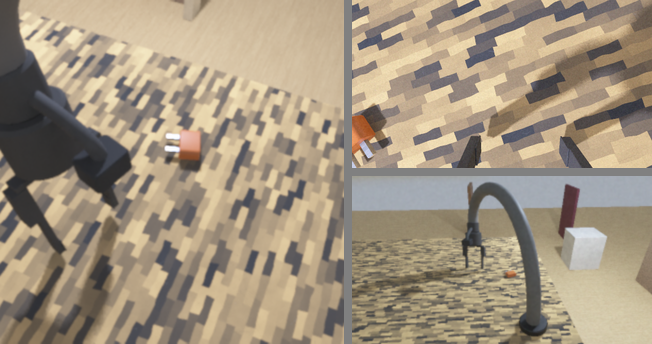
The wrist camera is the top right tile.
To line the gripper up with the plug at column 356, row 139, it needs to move 15.7 centimetres to the left.
